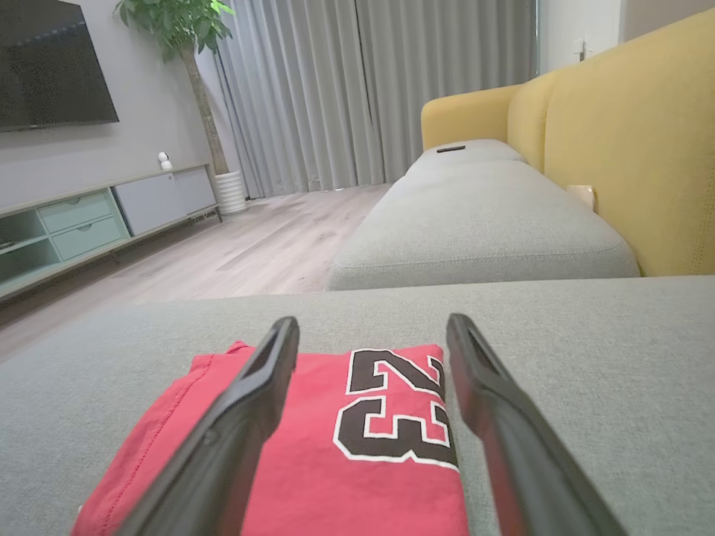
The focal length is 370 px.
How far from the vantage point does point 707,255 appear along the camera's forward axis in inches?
19.31

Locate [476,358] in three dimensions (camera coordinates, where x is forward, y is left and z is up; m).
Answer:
(0.086, -0.029, -0.022)

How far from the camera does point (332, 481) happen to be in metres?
0.180

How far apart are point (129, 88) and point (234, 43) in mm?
1373

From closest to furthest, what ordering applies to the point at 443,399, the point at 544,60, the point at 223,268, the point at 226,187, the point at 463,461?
the point at 463,461 → the point at 443,399 → the point at 223,268 → the point at 544,60 → the point at 226,187

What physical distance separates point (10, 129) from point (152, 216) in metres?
0.811

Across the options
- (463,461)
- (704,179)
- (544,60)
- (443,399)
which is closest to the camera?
(463,461)

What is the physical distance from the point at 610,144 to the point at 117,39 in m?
3.302

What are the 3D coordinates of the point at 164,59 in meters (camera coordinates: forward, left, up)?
(3.172, 1.608, 1.731)

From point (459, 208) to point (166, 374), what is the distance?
0.670m

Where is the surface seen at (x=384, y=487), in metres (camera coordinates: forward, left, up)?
(0.174, -0.014, -0.110)

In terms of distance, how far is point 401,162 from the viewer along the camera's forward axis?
3795 millimetres

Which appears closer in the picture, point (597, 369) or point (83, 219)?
point (597, 369)

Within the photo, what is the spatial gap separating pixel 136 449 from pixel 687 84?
75.7 centimetres

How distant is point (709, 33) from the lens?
477 millimetres

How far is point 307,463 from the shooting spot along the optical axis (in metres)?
0.190

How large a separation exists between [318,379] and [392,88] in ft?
12.385

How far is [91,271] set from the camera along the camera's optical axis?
235.7cm

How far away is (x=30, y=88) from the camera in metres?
2.073

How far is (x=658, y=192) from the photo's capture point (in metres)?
0.567

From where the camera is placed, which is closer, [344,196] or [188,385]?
[188,385]

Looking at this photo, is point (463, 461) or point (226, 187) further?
point (226, 187)

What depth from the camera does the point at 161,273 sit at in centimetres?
208.5
